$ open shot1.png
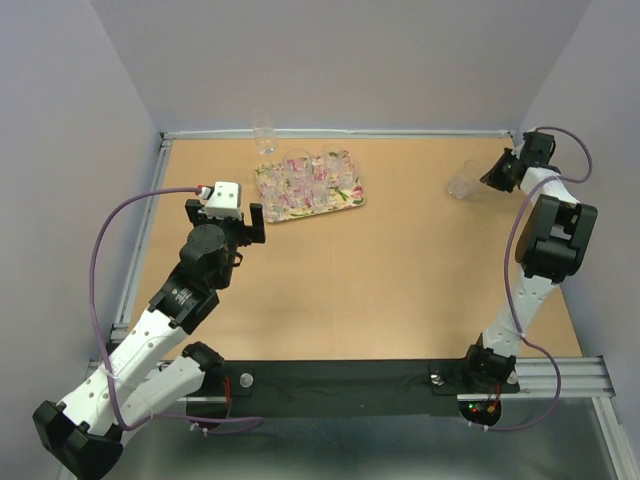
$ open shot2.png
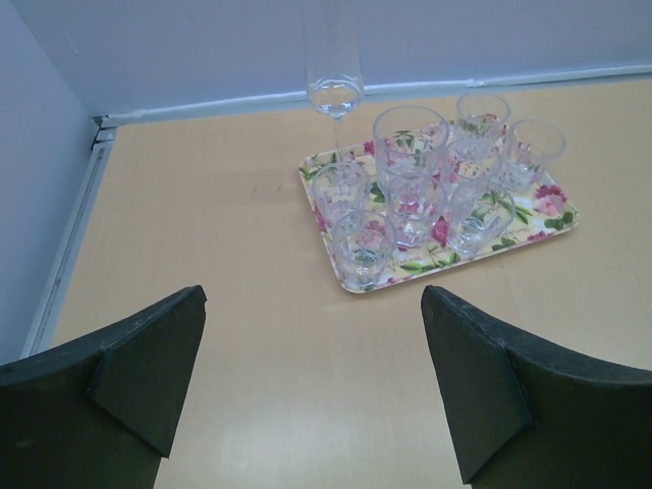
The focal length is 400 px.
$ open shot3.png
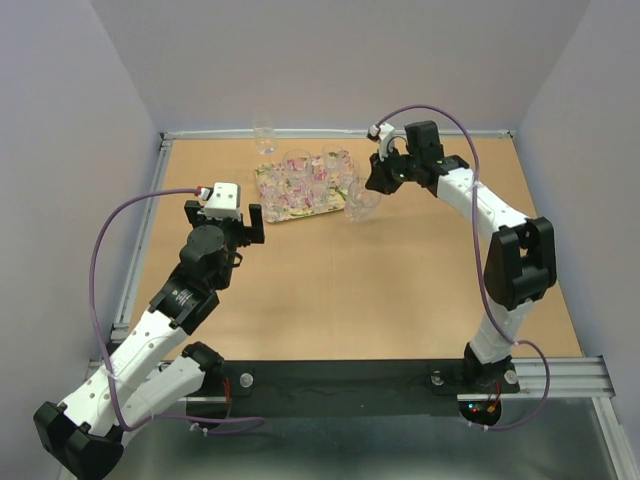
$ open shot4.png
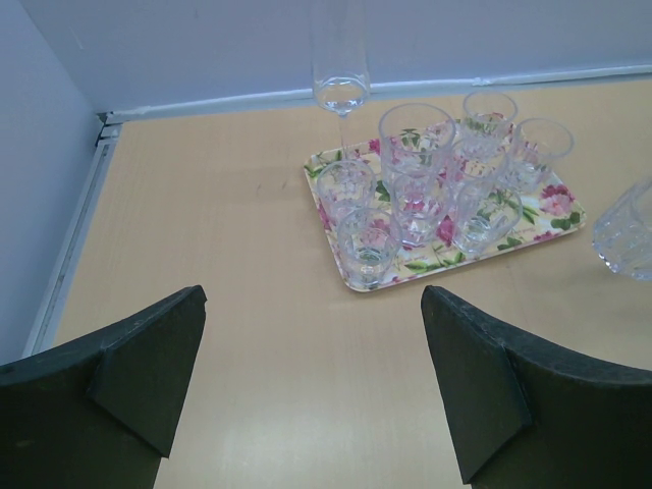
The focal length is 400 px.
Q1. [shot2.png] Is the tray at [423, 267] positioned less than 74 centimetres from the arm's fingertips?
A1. yes

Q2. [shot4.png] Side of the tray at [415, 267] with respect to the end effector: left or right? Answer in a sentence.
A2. The side of the gripper that the tray at [415, 267] is on is the right.

